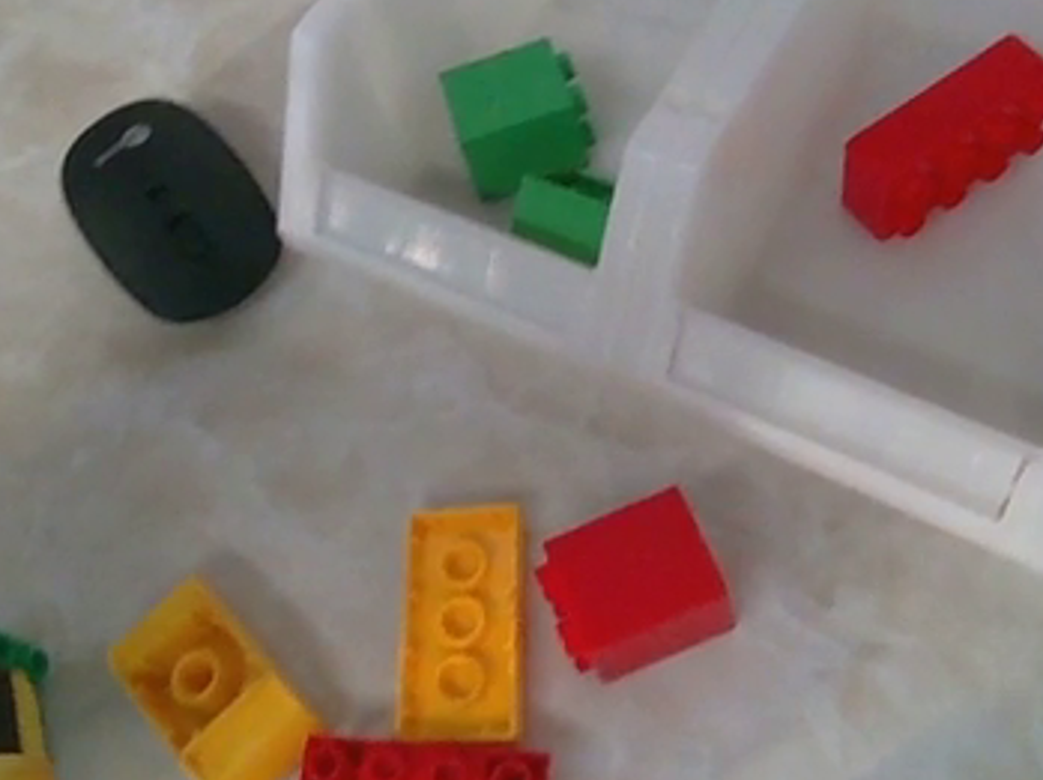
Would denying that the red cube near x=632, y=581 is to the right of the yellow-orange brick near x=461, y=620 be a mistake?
yes
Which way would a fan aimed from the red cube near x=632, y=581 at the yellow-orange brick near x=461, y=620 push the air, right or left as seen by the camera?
left
